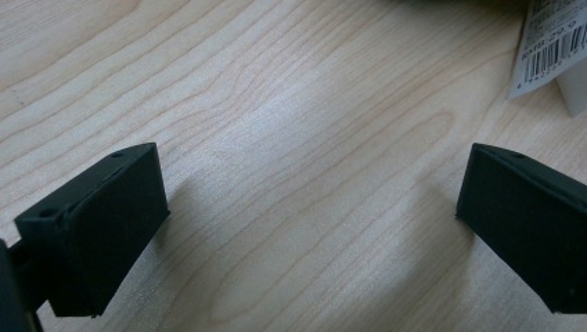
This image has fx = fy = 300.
Operator: camera to the spot at column 396, row 187 distance pls
[a] 9.9 cm
[b] 6.1 cm
Robot: a
Operator: Please tell me the depth of the spot at column 132, row 47 as seen from the camera.
[a] 5.8 cm
[b] 8.2 cm
[c] 16.7 cm
[d] 11.7 cm
Robot: d
Operator: how far between the spot at column 132, row 47 and the spot at column 380, row 198
[a] 7.0 cm
[b] 11.0 cm
[c] 17.3 cm
[d] 4.4 cm
Robot: b
Operator: Tell me the distance from the camera to the spot at column 380, row 198.
[a] 9.7 cm
[b] 3.6 cm
[c] 5.9 cm
[d] 16.0 cm
Robot: a
Operator: The spot at column 215, row 194 — depth?
[a] 5.7 cm
[b] 16.6 cm
[c] 3.3 cm
[d] 9.7 cm
Robot: d
